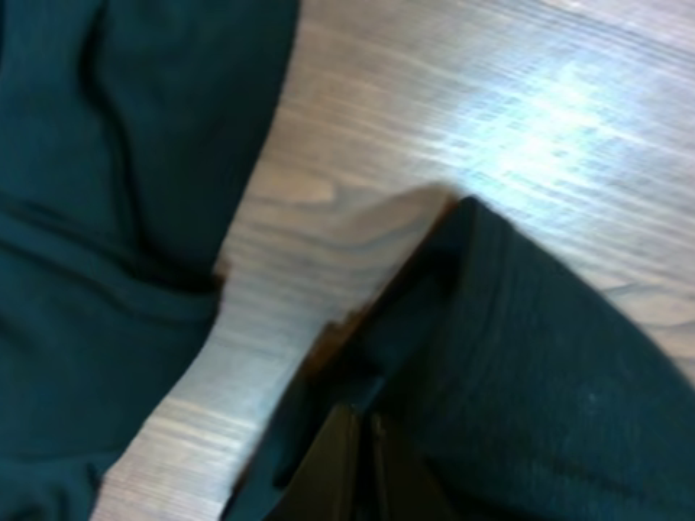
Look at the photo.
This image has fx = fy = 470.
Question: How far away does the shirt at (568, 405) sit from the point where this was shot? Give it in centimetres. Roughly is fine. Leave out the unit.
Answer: 23

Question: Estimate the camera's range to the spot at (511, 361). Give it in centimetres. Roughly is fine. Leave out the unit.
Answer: 22

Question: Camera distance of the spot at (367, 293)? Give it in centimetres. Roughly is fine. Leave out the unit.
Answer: 21

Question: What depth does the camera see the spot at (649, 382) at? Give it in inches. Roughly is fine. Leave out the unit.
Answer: 9

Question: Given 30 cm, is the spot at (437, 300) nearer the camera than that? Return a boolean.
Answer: true

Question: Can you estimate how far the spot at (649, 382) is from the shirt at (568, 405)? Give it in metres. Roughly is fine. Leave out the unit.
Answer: 0.04

